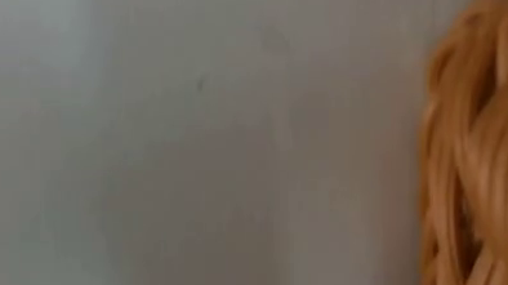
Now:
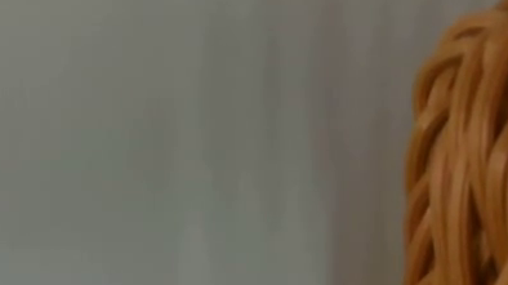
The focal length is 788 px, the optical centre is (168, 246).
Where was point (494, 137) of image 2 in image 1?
moved
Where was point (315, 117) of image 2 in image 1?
out of view
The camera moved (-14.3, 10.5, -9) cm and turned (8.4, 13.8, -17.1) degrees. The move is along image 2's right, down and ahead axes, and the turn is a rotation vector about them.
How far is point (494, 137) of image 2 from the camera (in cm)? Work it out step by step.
Same point in image 1: it moved, so can't triangulate
Estimated depth ~ 12.0 cm
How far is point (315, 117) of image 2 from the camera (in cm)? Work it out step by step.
Same point in image 1: out of view, so can't triangulate
Estimated depth ~ 19.4 cm
